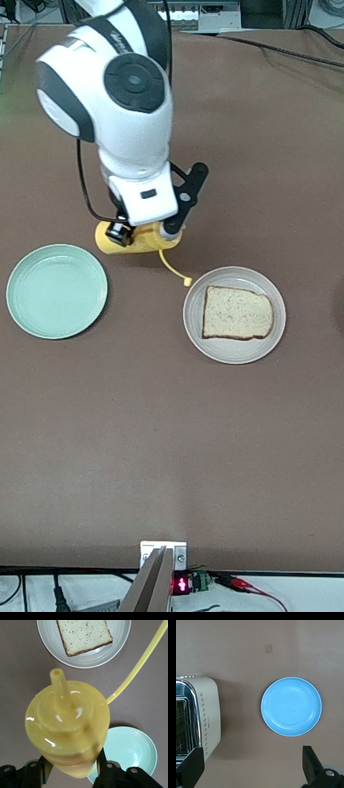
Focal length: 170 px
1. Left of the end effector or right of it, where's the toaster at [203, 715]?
left
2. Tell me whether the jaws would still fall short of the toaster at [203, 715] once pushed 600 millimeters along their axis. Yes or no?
no
